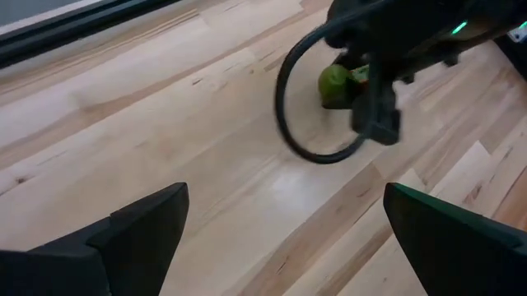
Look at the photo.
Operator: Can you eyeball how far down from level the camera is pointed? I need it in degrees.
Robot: 69
